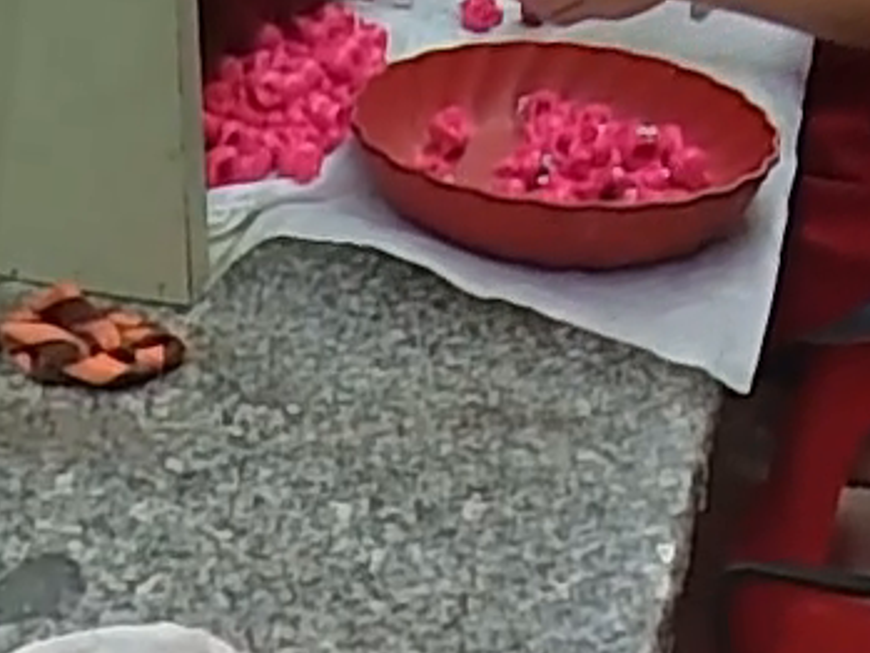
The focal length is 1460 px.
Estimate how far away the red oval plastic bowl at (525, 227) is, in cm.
89.5
